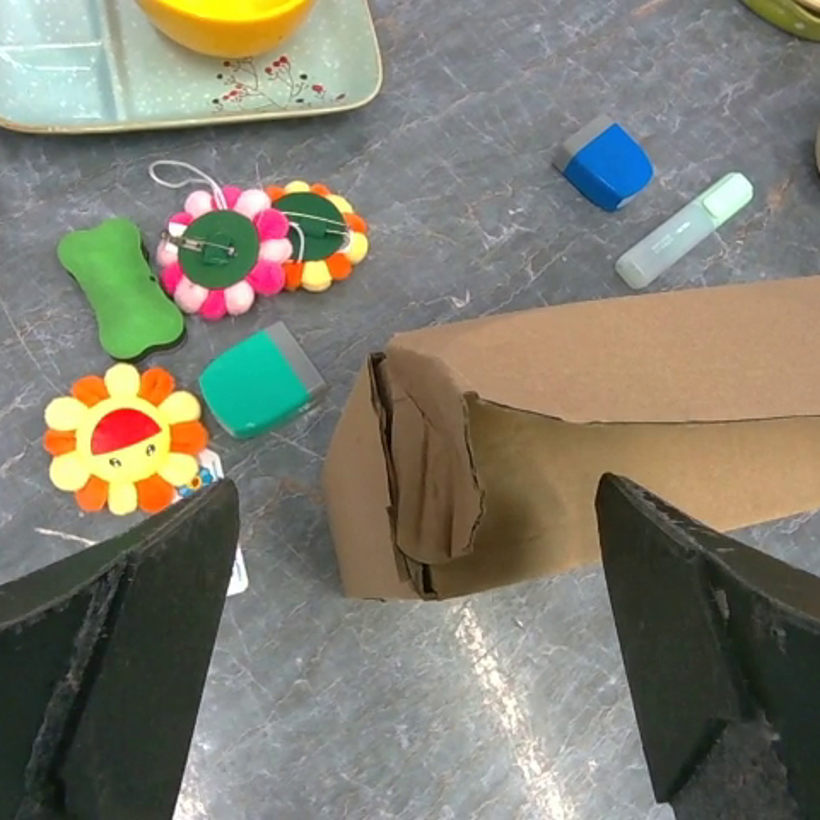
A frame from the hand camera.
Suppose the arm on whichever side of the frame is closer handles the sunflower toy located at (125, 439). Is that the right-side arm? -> No.
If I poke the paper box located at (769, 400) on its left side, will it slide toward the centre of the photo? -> No.
